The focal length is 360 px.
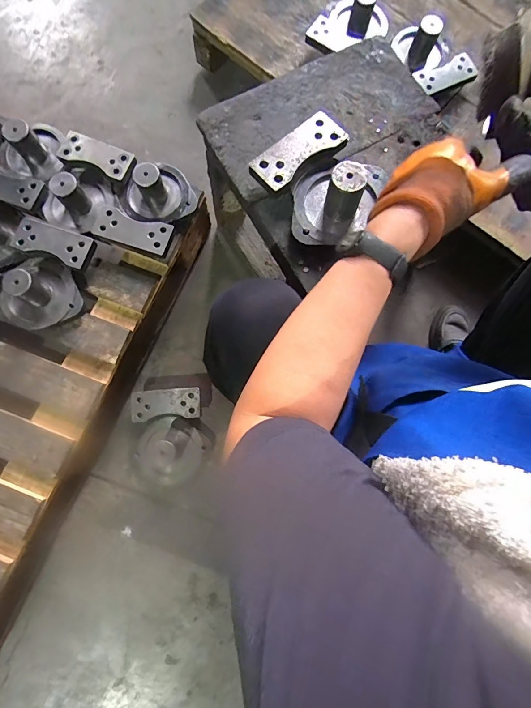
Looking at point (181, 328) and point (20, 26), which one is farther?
point (20, 26)

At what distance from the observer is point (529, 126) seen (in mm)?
322

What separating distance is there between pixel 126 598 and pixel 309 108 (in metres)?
0.99

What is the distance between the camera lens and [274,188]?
51.7 centimetres

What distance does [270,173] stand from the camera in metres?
0.52

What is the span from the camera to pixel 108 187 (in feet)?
2.40

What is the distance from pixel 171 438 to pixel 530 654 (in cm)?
73.1

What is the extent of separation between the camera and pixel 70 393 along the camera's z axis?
2.202 ft

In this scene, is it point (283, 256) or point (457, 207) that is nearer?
point (457, 207)

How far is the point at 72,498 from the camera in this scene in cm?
76.4

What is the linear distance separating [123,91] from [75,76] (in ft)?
0.46

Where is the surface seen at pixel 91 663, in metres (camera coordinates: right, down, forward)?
(-0.349, 0.620, 0.713)

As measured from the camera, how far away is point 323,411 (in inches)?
10.36

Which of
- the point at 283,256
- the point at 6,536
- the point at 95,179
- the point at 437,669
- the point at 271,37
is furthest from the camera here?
the point at 271,37

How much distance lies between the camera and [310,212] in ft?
1.75

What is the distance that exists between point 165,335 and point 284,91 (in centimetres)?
52.1

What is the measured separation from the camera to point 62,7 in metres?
1.06

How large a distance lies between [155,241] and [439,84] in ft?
2.32

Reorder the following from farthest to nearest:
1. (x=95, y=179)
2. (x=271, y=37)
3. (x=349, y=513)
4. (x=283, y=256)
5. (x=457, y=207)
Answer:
1. (x=271, y=37)
2. (x=95, y=179)
3. (x=283, y=256)
4. (x=457, y=207)
5. (x=349, y=513)

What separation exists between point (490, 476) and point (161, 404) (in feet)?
2.35

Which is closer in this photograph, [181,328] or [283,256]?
[283,256]

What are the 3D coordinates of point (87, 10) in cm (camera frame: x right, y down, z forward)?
(-53.0, -102.6, 106.2)

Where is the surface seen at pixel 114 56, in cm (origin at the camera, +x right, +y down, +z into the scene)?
(-40.6, -80.0, 95.7)
